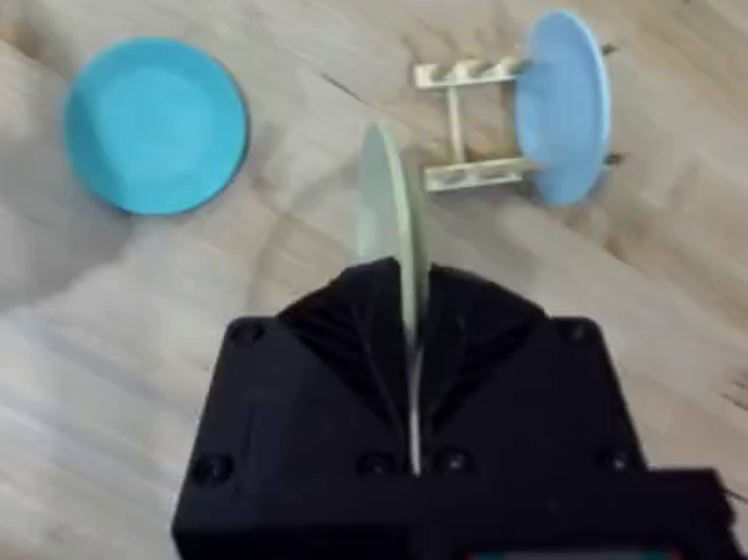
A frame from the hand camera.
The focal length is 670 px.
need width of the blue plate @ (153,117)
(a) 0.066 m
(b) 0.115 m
(b) 0.115 m
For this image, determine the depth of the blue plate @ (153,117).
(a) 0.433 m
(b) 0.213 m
(a) 0.433 m
